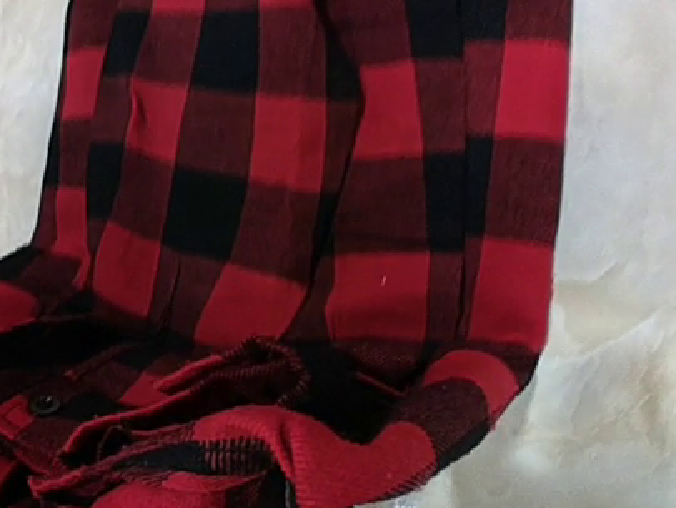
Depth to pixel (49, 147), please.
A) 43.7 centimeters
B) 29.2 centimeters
B
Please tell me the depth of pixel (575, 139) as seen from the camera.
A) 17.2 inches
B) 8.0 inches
B
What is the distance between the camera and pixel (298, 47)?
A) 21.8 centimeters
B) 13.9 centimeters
A
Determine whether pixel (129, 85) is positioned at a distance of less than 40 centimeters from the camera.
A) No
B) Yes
B
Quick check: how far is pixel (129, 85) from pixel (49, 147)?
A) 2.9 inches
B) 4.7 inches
A
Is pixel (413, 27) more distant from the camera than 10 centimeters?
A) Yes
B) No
A
